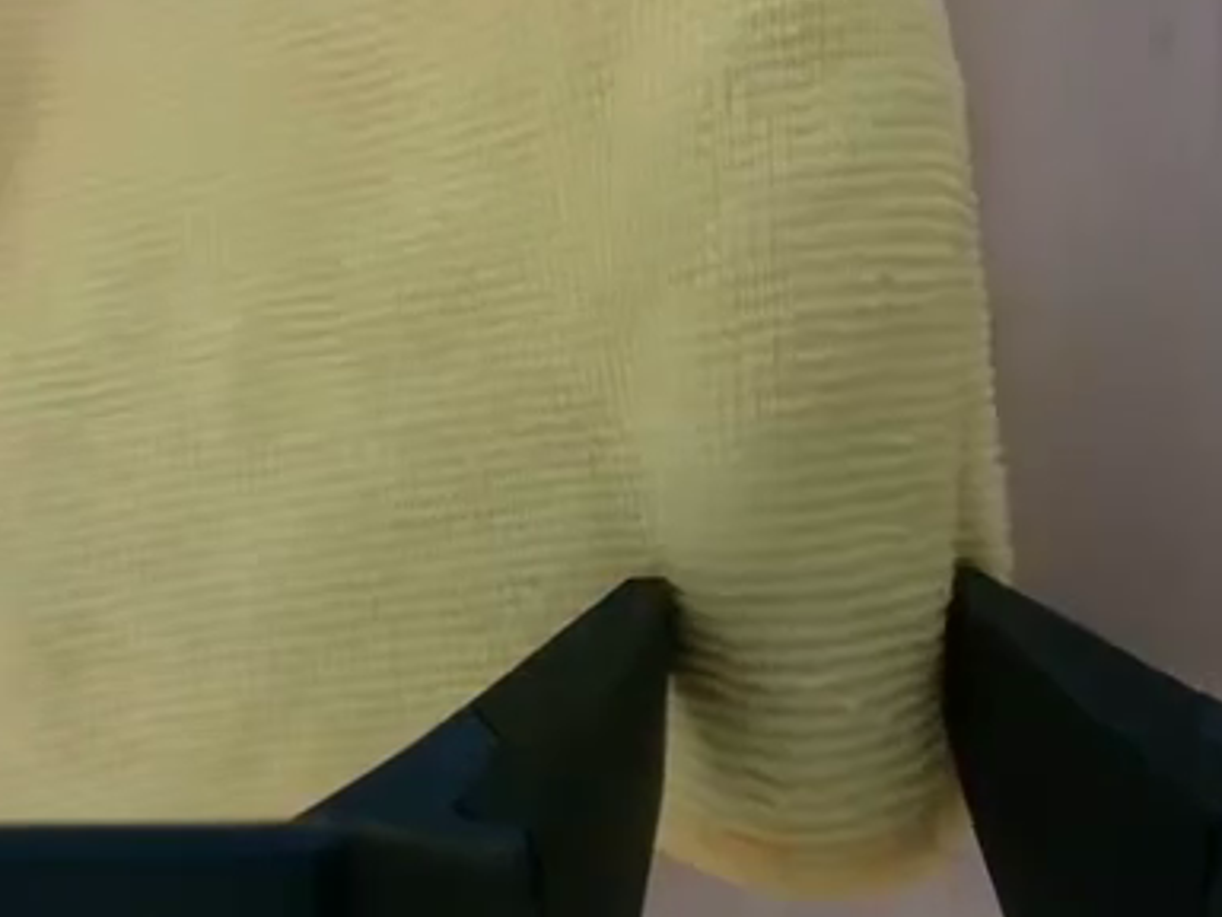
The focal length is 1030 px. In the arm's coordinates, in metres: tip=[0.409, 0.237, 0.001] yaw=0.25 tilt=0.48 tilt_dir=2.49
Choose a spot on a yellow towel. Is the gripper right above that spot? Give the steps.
Yellow towel: pixel (377, 189)
Where the gripper would land: (796, 620)
Gap right in the picture: about -0.046 m
Gap up in the picture: about 0.048 m
Picture right, in the arm's axes = (cos(yaw), sin(yaw)) = (cos(0.25), sin(0.25)) = (0.969, 0.247)
Picture up, in the arm's axes = (-sin(yaw), cos(yaw)) = (-0.247, 0.969)
Move = gap right * picture right + gap up * picture up = -0.046 * (0.969, 0.247) + 0.048 * (-0.247, 0.969) = (-0.056, 0.035) m
New position = tip + move = (0.409, 0.237) + (-0.056, 0.035) = (0.353, 0.272) m
Distance to move = sqrt((-0.056)^2 + 0.035^2) = 0.066 m
Lined up (within 0.02 m)? 0.066 >= 0.02, so no
